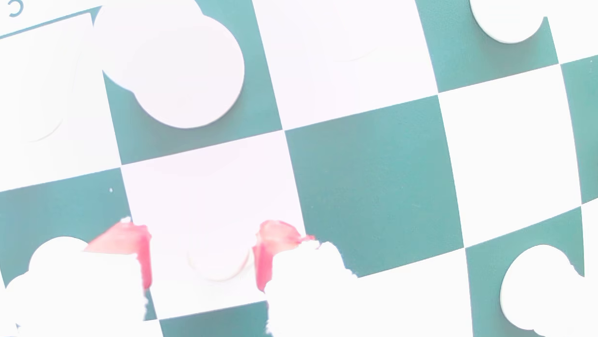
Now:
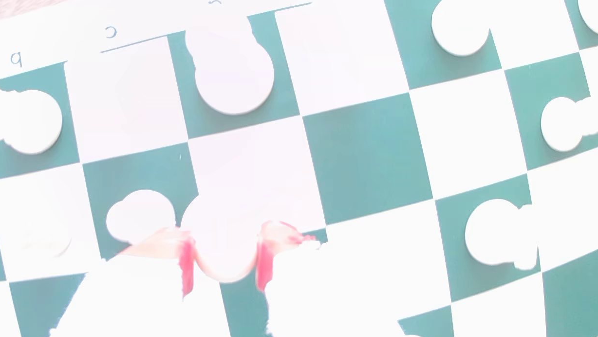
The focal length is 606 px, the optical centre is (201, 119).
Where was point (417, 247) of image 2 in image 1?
[438, 308]
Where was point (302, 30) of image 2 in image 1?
[286, 3]
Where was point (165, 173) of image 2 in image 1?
[92, 211]
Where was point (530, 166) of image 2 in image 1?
[585, 196]
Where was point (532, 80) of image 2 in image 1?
[595, 79]
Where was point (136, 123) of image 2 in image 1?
[50, 138]
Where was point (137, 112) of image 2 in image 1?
[51, 123]
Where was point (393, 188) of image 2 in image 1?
[411, 231]
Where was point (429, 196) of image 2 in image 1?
[458, 243]
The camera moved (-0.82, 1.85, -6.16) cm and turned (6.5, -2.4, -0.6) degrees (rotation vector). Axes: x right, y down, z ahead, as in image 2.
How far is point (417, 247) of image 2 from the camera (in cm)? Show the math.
In image 1: (438, 308)
Lens distortion: too large to triangulate
Depth ≈ 18.2 cm
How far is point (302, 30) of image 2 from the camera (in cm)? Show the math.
In image 1: (286, 3)
Lens distortion: small
Corrected for the turn = (286, 3) rotated by (-6.5, 2.4, 0.6) degrees = (311, 74)
Shift in y = 74 - 30 = 44 px
Pixels from centre = 74 - 119 = -45 px
Depth = (focal length * move down - pixels from centre * move ahead) / shift = (606 * 1.85 - (-45) * (-6.16)) / 44 = (1121.1 - 277.2) / 44 = 843.9 / 44 = 19.2 cm
